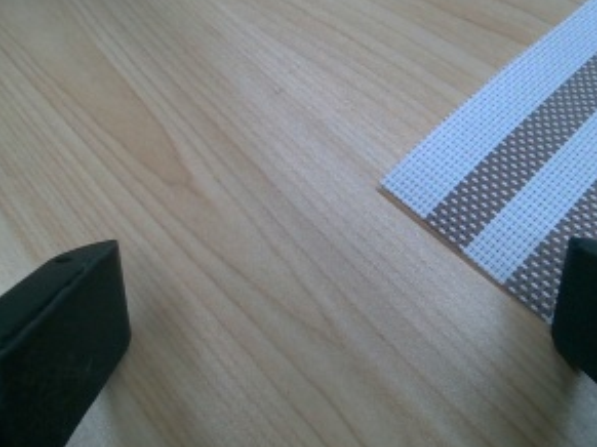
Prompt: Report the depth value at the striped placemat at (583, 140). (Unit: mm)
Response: 119 mm.

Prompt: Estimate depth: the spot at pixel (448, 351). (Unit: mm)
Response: 96 mm.

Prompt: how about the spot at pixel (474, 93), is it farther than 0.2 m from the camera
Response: No.

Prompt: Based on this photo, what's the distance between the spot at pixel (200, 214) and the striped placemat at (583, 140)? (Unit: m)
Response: 0.10 m.

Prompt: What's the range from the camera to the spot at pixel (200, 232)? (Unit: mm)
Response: 108 mm.

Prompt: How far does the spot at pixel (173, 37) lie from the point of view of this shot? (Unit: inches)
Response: 5 in.

